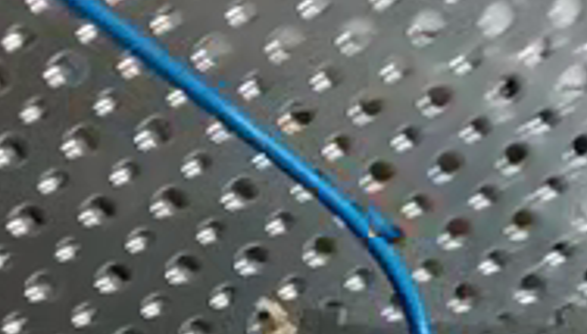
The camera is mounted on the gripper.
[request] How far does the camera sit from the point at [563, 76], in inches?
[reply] 10.4 inches.
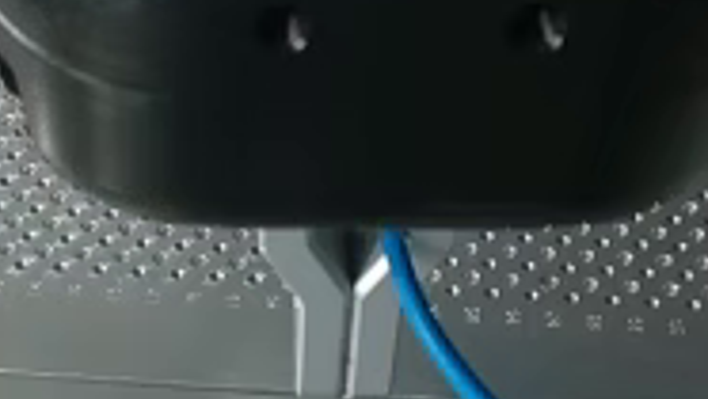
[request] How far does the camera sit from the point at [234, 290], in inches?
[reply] 22.7 inches.
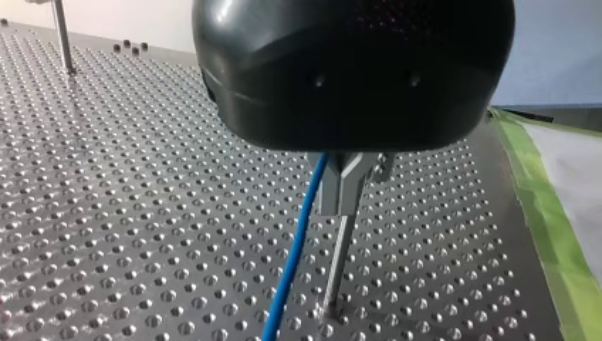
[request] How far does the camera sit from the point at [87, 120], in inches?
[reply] 17.9 inches.
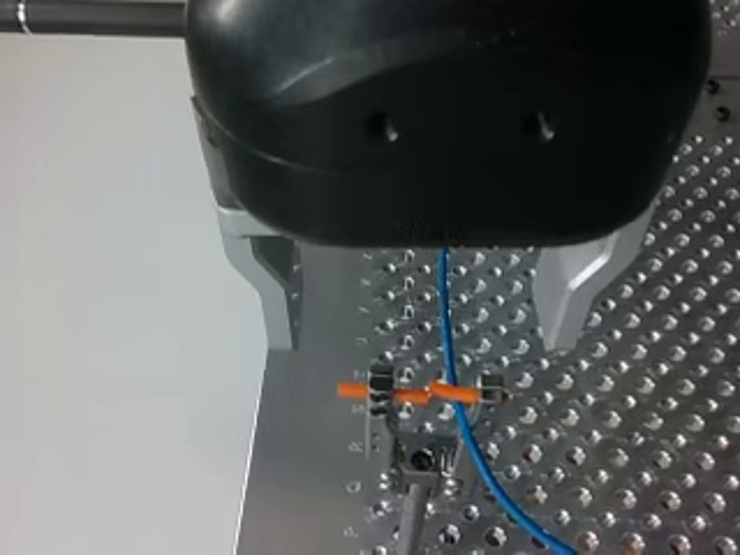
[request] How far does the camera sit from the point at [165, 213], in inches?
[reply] 17.6 inches.
